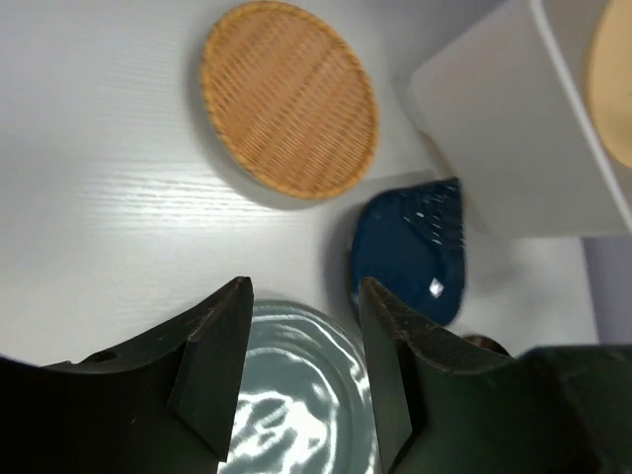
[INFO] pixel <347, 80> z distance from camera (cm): 37.6
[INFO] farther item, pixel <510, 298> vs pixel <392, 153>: pixel <510, 298>
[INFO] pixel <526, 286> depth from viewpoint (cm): 53.7
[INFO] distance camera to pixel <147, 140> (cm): 27.9
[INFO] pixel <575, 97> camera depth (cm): 30.5
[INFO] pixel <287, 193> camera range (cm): 31.4
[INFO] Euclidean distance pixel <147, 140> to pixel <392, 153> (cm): 25.0
